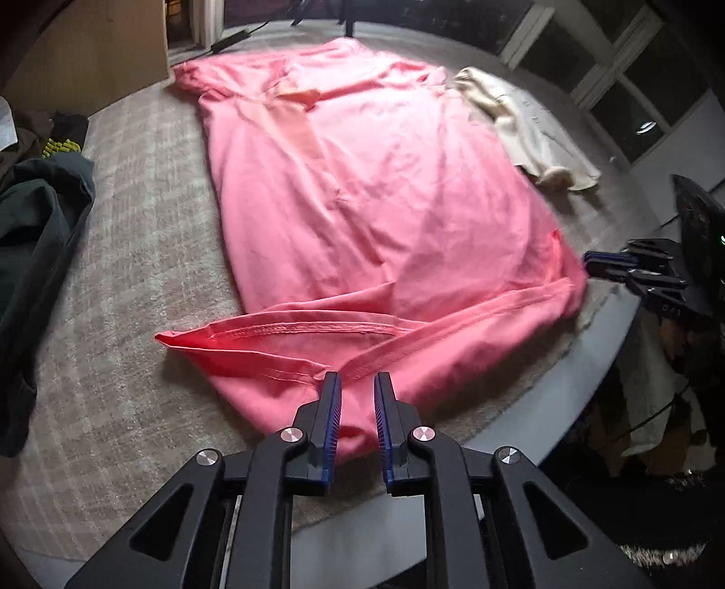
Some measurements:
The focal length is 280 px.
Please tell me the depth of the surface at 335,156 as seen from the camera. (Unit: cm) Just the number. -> 22.7
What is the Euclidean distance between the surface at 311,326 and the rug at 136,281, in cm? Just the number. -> 13.9
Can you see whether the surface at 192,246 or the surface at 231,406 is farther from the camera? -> surface at 192,246
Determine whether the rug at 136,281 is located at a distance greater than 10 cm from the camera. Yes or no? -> Yes
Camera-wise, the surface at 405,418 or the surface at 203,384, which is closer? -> surface at 405,418
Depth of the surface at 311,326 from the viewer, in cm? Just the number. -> 16.4
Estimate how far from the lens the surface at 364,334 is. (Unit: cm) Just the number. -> 17.1
